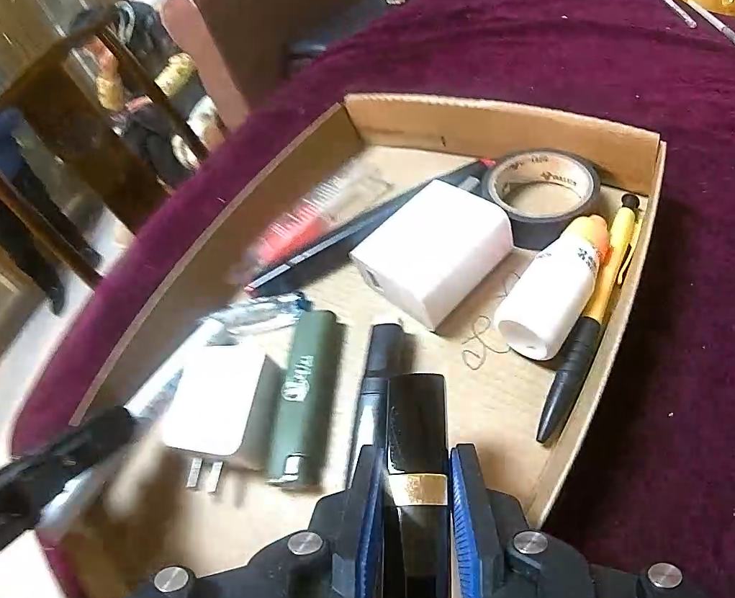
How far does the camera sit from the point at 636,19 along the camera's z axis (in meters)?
0.312

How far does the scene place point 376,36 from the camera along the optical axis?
42.4cm

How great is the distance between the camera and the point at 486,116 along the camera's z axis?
0.222 m

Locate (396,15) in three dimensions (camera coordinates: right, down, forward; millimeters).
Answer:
(25, -342, 455)

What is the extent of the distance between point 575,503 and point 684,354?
2.89 inches

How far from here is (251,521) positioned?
0.531 feet

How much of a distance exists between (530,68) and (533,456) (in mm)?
294

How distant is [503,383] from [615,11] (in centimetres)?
42.5

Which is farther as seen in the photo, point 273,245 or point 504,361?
point 273,245

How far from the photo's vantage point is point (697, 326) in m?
0.143

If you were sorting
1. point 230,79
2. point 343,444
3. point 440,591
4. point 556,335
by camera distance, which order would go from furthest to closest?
point 230,79 → point 343,444 → point 556,335 → point 440,591

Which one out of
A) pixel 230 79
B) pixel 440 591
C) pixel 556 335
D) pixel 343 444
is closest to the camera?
pixel 440 591

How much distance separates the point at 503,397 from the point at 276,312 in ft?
0.384

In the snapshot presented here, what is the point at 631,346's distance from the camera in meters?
0.150

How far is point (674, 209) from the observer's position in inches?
7.06

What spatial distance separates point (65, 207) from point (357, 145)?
2836mm

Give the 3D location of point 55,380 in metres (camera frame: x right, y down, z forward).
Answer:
(-0.242, 0.054, 0.274)

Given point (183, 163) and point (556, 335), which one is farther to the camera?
point (183, 163)

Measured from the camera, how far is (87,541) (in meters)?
0.182

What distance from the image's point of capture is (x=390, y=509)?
10.2 centimetres

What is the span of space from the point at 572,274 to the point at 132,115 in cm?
181.1

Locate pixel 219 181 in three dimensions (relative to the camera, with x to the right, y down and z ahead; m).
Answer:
(-0.121, -0.097, 0.339)

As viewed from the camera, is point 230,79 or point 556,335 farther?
point 230,79
